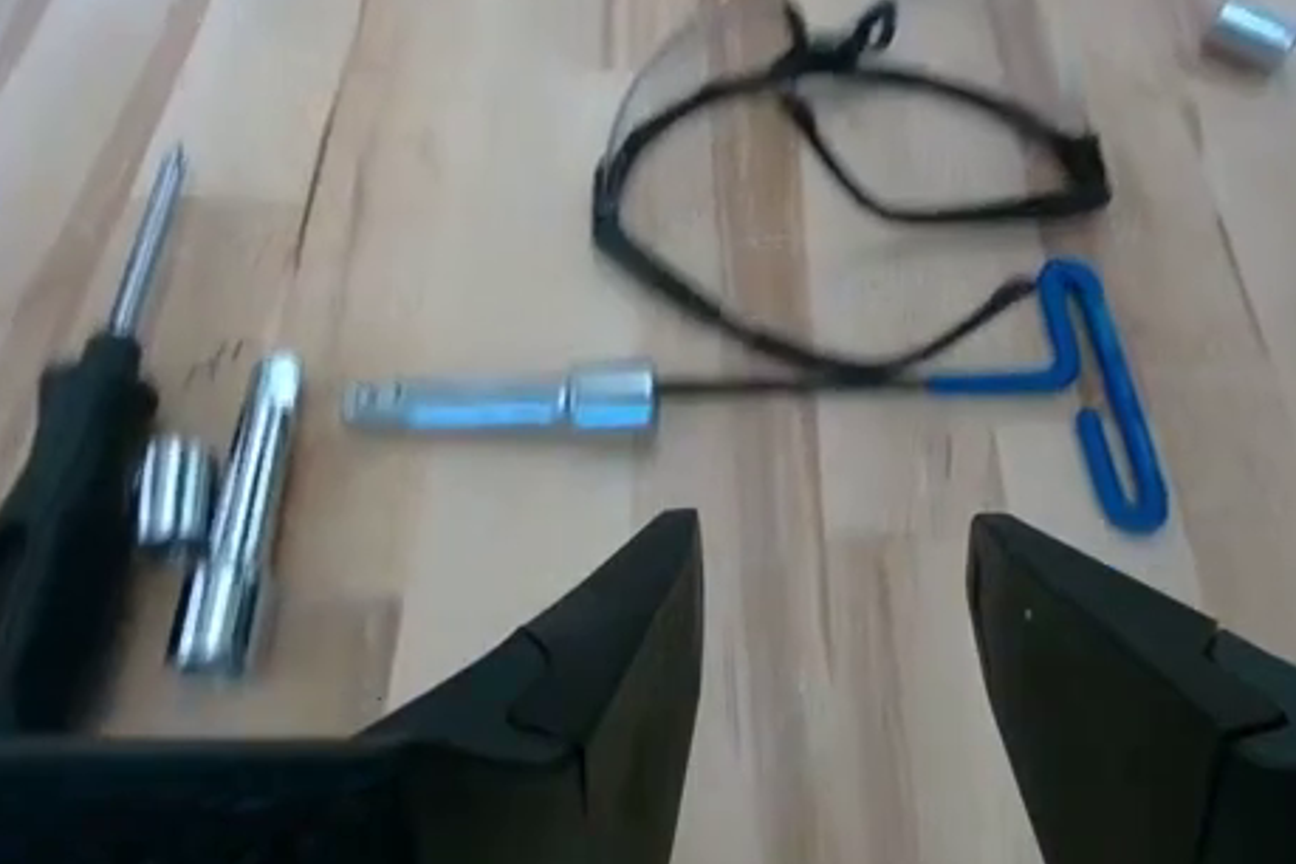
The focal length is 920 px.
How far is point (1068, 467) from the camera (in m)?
0.223
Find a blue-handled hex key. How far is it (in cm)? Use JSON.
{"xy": [1071, 286], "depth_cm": 25.0}
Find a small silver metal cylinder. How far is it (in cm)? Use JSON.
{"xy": [218, 622], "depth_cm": 17.3}
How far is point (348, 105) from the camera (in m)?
0.258
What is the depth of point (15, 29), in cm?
26.1
